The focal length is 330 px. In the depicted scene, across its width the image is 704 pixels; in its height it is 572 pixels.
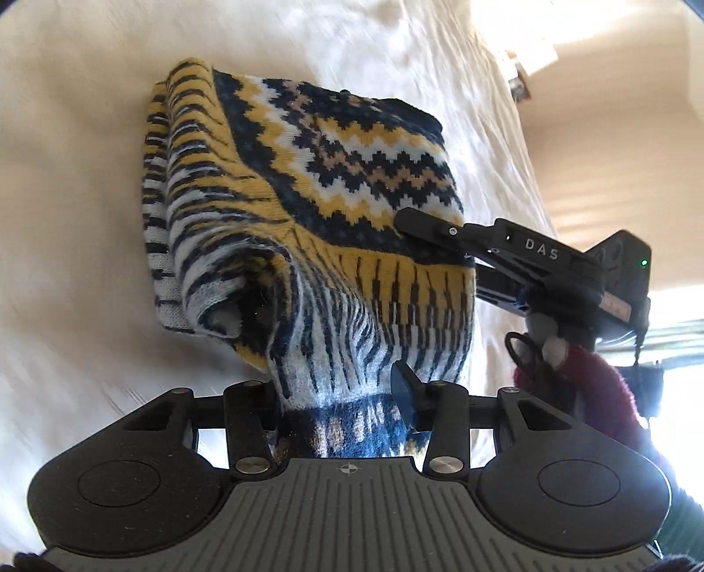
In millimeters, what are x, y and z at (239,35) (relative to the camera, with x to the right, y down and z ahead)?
(-81, -192, 175)

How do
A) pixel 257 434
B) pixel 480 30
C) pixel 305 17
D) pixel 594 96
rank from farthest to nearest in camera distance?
pixel 594 96, pixel 480 30, pixel 305 17, pixel 257 434

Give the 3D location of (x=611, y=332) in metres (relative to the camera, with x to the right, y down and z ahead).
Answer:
(0.163, 0.023, 0.153)

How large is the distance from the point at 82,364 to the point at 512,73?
2018 mm

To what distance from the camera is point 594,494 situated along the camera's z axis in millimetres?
42

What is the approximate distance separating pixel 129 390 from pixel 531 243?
0.20 meters

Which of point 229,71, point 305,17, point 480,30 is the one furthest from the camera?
point 480,30

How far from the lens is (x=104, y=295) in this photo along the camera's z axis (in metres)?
0.12

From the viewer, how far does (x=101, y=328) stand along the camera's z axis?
0.376 feet

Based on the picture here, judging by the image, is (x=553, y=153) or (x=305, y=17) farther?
(x=553, y=153)

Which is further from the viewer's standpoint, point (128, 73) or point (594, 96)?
point (594, 96)

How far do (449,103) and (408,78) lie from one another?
16.2 cm

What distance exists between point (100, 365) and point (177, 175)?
90 mm

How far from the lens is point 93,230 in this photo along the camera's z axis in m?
0.12

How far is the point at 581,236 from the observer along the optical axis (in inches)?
58.23

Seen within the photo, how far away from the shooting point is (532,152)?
1.85m

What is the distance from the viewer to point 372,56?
12.27 inches

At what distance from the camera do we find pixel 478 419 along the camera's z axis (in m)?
0.09

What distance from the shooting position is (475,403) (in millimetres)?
93

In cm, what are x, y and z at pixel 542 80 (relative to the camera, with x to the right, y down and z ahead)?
(119.9, -132.4, 143.3)

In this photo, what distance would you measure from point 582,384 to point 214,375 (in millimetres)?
201

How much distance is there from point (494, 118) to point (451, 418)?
983 mm

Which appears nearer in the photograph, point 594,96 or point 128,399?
point 128,399
